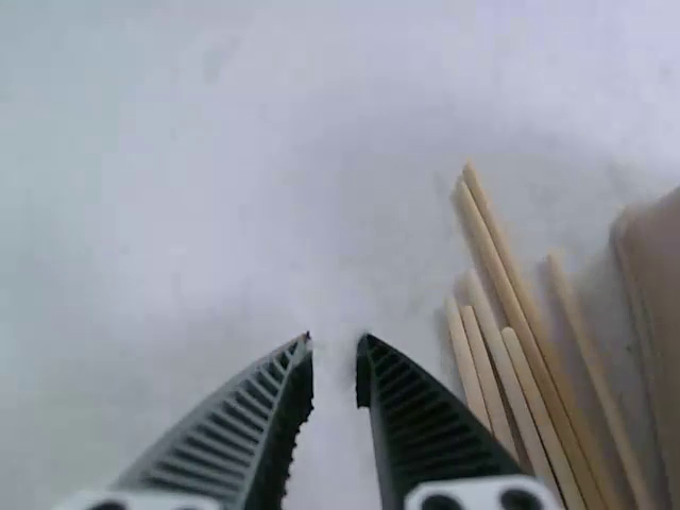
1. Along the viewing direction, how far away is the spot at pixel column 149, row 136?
21.5 centimetres
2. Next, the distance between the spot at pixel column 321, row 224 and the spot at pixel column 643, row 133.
13.6 centimetres
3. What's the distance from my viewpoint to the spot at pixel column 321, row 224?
19.5 centimetres
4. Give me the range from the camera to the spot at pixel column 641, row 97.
20.2 centimetres
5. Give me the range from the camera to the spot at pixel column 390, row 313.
18.1 centimetres
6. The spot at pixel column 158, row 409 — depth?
17.7 centimetres
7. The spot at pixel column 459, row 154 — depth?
20.0 centimetres
